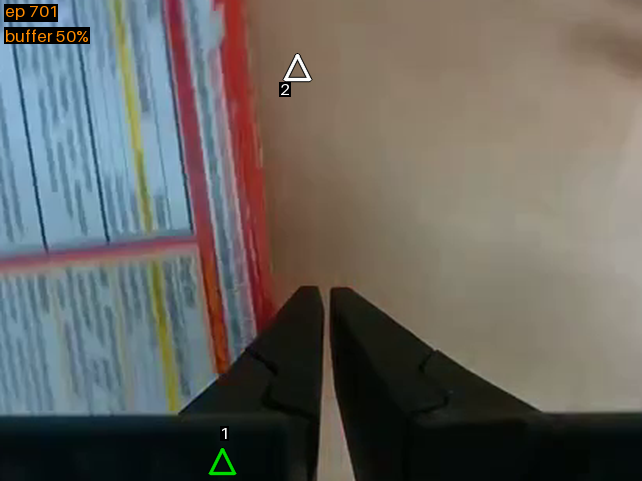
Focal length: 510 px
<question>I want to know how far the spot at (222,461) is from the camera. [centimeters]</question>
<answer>3.5 cm</answer>
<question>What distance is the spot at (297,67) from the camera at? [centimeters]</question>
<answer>11.8 cm</answer>
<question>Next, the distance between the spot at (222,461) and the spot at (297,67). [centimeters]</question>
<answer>10.0 cm</answer>
